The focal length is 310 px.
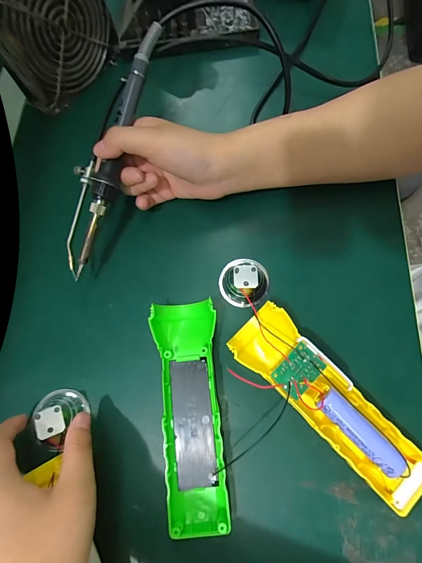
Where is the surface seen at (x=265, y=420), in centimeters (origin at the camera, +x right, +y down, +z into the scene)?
(4.3, 11.0, 24.8)

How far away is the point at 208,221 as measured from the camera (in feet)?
0.97

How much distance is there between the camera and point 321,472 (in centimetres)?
23.4

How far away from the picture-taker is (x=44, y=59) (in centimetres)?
30.5

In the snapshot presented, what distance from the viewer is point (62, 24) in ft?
0.98

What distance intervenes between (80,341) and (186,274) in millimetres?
110

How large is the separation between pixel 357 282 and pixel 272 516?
19.3cm

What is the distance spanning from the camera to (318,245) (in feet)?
0.93

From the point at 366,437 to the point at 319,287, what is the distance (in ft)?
0.39

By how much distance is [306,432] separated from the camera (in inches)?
9.66

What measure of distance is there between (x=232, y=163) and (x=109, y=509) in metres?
0.28

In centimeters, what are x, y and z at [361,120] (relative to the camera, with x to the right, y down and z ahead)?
(12.3, -13.1, 25.6)

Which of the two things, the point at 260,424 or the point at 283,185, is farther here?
the point at 283,185

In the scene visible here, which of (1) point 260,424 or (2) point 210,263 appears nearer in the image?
(1) point 260,424

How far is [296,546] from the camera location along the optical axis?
220 millimetres

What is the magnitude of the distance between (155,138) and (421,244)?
3.539 ft

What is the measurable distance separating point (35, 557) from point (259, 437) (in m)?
0.15

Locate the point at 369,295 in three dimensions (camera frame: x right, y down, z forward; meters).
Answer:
(0.135, 0.012, 0.266)

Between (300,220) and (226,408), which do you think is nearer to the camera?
(226,408)

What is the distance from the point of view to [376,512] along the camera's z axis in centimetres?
22.3

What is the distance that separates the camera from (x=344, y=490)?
229 millimetres
